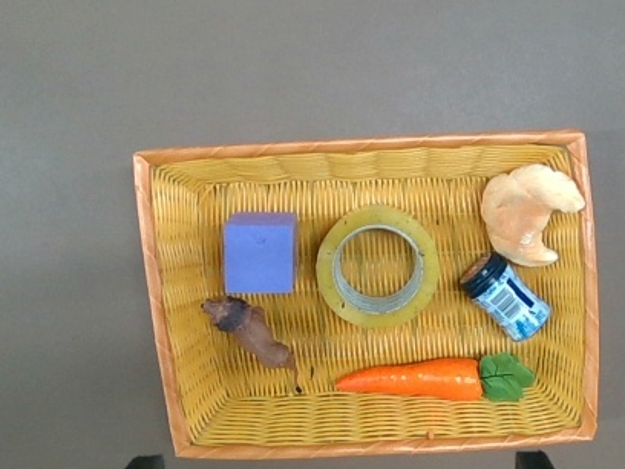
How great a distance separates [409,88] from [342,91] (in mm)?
64

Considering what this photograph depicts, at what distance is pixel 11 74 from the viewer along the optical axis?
0.602 meters

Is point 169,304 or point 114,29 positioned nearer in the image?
point 169,304

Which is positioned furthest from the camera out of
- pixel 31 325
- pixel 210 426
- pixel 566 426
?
pixel 31 325

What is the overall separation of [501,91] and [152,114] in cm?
33.5

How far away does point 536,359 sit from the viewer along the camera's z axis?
560 millimetres

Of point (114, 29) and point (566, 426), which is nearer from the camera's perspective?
point (566, 426)

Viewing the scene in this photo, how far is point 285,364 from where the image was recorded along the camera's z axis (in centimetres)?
55.9

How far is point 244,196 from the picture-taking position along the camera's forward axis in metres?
0.580

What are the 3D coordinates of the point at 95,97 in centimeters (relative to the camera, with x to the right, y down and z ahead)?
(-20.5, -13.1, 59.6)

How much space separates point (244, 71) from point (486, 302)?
314 mm

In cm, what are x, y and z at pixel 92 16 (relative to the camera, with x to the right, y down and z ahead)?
(-20.5, -20.6, 58.7)

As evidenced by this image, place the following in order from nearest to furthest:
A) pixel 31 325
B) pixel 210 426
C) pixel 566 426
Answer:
pixel 566 426
pixel 210 426
pixel 31 325

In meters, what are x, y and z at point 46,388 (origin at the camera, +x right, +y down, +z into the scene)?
(-0.270, 0.158, 0.635)

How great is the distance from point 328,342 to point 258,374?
78 mm

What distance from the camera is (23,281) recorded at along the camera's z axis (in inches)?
24.60

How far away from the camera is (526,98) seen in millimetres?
548

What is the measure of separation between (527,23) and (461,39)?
0.063 meters

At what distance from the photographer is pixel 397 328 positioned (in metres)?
0.584

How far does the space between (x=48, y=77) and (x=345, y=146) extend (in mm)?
302

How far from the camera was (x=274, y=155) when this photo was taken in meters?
0.518

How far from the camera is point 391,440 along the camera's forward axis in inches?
21.07
